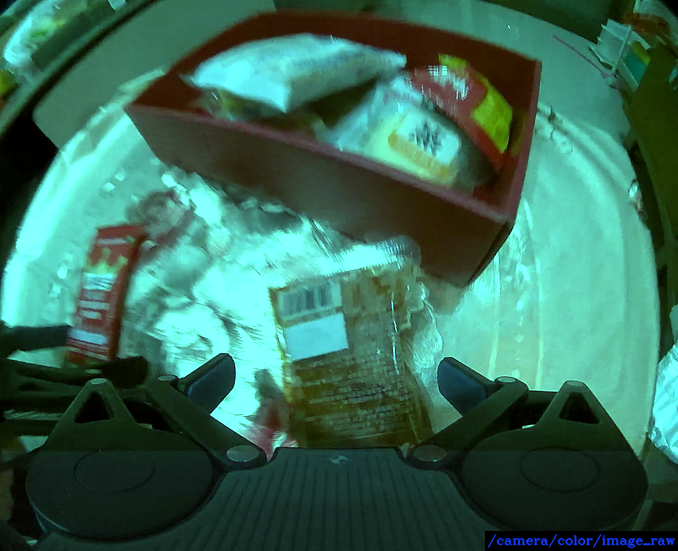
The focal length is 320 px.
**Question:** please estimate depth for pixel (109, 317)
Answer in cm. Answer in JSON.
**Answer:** {"value_cm": 18.5}

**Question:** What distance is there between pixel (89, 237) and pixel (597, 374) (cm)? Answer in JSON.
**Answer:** {"value_cm": 41.9}

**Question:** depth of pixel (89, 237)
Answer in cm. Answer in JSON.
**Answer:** {"value_cm": 22.6}

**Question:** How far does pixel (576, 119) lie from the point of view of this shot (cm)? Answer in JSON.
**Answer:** {"value_cm": 23.2}

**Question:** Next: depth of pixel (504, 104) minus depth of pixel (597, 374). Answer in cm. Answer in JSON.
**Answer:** {"value_cm": 3.1}

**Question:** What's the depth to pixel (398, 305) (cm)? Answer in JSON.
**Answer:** {"value_cm": 14.8}

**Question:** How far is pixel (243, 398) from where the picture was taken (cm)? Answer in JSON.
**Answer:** {"value_cm": 16.7}

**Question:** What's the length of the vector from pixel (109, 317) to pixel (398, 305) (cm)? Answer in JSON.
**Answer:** {"value_cm": 19.8}

